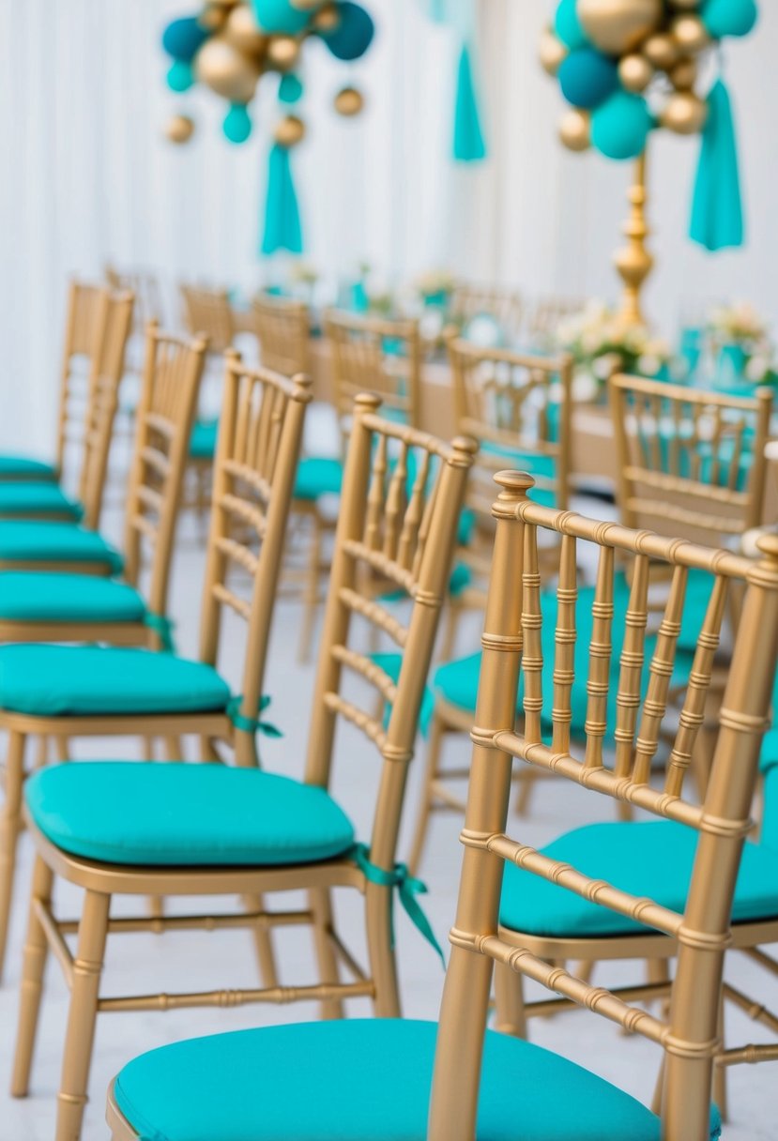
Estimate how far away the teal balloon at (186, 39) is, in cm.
574.6
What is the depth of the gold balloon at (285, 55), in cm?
545.7
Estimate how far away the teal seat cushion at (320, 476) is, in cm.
412.1
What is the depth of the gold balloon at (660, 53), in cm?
414.1
